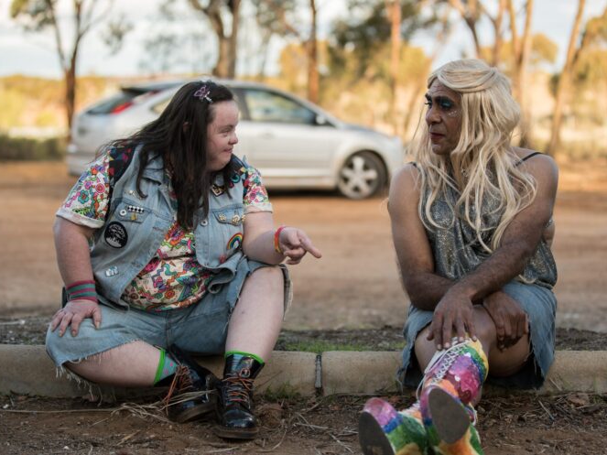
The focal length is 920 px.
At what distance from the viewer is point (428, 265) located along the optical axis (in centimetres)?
341

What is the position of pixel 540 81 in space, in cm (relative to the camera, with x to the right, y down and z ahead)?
(1271, -780, 4941)

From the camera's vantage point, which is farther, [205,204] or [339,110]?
[339,110]

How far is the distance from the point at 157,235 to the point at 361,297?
322 centimetres

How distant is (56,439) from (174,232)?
863 millimetres

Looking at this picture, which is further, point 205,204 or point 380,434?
point 205,204

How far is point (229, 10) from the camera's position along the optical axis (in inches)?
660

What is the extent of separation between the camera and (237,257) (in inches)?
142

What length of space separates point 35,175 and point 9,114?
14.0 meters

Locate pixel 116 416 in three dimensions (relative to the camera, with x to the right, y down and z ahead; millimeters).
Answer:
(-696, 703, 3456)

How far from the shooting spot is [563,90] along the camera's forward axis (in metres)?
18.1

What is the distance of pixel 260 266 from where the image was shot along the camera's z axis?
140 inches

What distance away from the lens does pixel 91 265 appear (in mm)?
3440

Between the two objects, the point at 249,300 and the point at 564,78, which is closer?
the point at 249,300

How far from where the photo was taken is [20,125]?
33.0 meters

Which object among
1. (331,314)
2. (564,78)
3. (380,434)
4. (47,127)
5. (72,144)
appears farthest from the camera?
(47,127)

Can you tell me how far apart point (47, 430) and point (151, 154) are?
108 cm

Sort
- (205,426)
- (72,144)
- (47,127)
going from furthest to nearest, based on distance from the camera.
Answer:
(47,127) > (72,144) > (205,426)

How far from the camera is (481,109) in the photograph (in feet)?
11.2

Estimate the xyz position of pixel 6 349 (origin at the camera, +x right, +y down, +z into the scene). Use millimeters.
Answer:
(-1201, 493, 3759)

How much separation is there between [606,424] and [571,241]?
236 inches

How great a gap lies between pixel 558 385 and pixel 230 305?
1.32 metres

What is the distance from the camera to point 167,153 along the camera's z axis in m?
3.53
